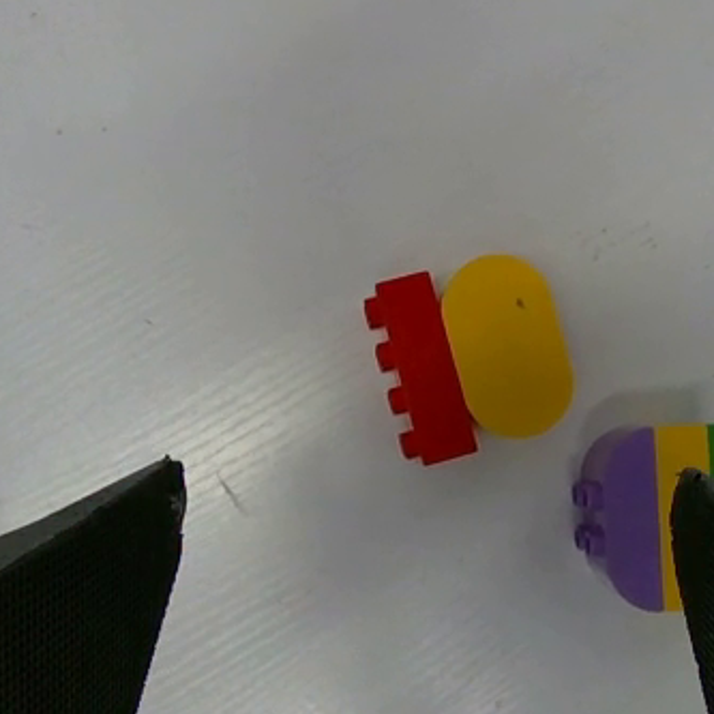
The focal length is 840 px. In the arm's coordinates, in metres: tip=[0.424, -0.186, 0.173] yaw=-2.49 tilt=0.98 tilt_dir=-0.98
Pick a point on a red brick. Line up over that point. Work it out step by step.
Red brick: at (421, 367)
Spot straight below the gripper: (403, 468)
Offset right in the picture ≈ 0.005 m
Offset up in the picture ≈ 0.034 m
Picture right, in the arm's axes = (cos(yaw), sin(yaw)) = (cos(-2.49), sin(-2.49)) = (-0.795, -0.606)
Picture up, in the arm's axes = (-sin(yaw), cos(yaw)) = (0.606, -0.795)
Move = offset right · picture right + offset up · picture up = 0.005 · (-0.795, -0.606) + 0.034 · (0.606, -0.795) = (0.017, -0.030) m
New position = tip + move = (0.424, -0.186) + (0.017, -0.030) = (0.441, -0.216) m
Length of the move = √(0.017² + (-0.030)²) = 0.034 m
Lined up already (within 0.02 m)? 0.034 ≥ 0.02, so no
